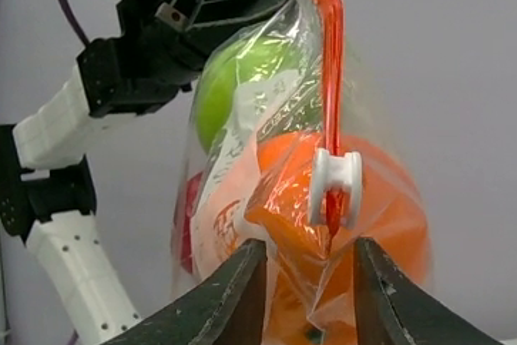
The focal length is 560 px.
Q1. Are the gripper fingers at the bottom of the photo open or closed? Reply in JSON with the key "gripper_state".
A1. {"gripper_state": "open"}

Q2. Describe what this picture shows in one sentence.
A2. A close-up from a robot's gripper camera shows a clear plastic bag with a red strip and a white slider, holding orange, green and red items, with a black and white robot arm at the left.

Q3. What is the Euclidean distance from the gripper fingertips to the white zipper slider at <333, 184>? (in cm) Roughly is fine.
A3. 2

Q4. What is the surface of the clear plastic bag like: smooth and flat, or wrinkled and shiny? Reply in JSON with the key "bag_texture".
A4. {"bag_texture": "wrinkled and shiny"}

